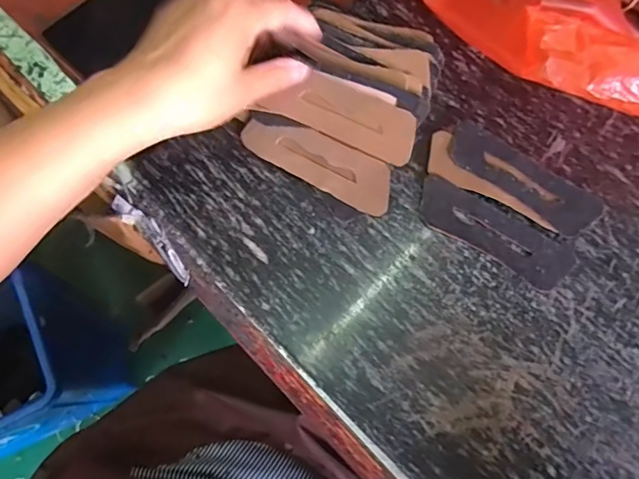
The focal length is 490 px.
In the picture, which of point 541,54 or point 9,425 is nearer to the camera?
point 541,54

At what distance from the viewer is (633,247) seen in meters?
0.379

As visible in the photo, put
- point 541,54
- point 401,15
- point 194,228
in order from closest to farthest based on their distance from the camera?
point 541,54
point 194,228
point 401,15

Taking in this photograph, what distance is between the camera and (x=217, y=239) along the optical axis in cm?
36.0

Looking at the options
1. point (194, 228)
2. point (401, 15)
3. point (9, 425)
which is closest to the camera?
point (194, 228)

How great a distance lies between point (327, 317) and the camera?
13.64 inches

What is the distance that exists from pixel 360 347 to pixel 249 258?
0.103 metres

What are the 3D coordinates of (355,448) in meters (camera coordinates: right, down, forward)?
(0.026, 0.150, 0.349)

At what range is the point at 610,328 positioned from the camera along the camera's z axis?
357 mm

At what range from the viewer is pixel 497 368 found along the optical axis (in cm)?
34.3

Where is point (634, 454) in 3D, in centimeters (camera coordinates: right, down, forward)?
(21.0, 14.4, 33.1)

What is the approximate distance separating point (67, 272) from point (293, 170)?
2.068 ft

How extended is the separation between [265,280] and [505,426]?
19.2 centimetres

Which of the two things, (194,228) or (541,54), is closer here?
(541,54)

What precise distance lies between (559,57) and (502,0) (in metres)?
0.118

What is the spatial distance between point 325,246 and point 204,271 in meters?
0.096

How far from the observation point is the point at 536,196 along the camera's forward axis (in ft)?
1.239

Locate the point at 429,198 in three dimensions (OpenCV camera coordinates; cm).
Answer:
(8.4, -3.2, 37.6)

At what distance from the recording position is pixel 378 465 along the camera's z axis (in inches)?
13.37

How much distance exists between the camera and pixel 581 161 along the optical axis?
1.311 feet

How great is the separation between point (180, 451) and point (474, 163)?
1.126 ft

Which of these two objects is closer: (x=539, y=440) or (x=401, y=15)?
(x=539, y=440)

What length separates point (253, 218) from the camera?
1.203 feet
